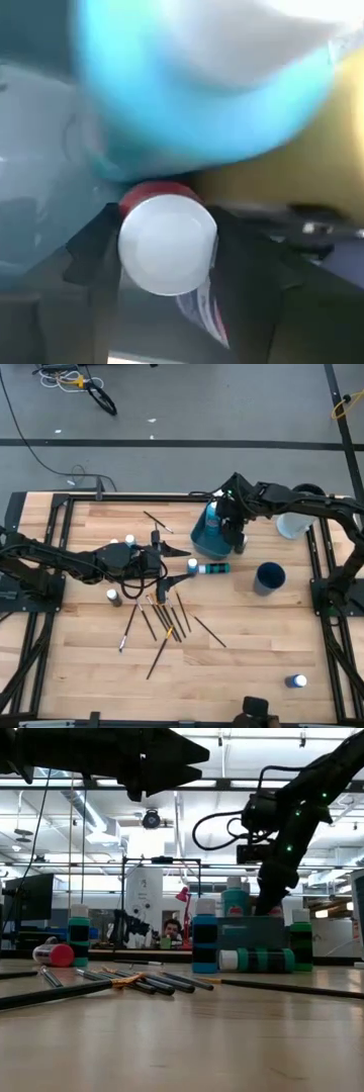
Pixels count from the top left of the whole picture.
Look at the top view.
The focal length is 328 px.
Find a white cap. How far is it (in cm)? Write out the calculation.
Location: (166, 242)
Opposite edges: (153, 294), (180, 195)
Size in the image = sqrt((180 - 153)**2 + (294 - 195)**2) = 103 px
Actual size ~ 2.7 cm
Depth = focal length * actual size / size in the image = 328 * 2.7 / 103 = 8.6 cm
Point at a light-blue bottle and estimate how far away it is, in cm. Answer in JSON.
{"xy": [211, 92], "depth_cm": 5.5}
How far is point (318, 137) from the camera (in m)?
0.066
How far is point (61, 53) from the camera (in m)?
0.169
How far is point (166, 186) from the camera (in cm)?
9.7
